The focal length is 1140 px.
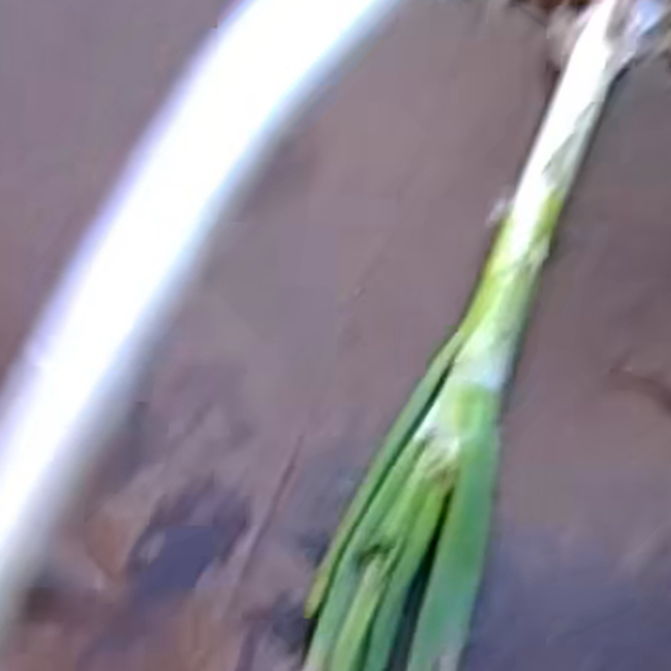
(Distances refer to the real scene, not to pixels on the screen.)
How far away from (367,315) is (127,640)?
0.203 m

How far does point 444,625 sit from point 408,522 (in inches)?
2.03

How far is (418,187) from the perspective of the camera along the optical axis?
25.12 inches

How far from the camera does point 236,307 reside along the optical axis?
61.5cm

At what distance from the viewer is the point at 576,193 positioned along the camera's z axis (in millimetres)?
612

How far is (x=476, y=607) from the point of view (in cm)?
55.6

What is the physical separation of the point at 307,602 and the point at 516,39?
0.348 m

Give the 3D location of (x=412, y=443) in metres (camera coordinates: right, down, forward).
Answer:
(0.039, 0.054, 0.565)

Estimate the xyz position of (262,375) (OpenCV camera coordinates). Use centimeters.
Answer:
(-3.7, 2.1, 60.2)

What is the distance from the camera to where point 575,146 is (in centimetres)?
60.0

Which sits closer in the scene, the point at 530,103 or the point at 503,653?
the point at 503,653

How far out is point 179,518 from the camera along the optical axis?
23.01 inches

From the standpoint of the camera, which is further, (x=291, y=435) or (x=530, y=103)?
(x=530, y=103)

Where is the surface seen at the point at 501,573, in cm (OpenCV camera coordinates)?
(8.4, 12.0, 56.3)

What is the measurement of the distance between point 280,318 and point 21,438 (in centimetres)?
28.8

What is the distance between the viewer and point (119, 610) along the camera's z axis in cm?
57.3

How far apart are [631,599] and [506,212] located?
211 millimetres

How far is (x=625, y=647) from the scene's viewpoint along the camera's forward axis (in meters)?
0.557

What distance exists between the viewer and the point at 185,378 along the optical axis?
604mm

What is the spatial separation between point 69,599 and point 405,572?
0.166 m
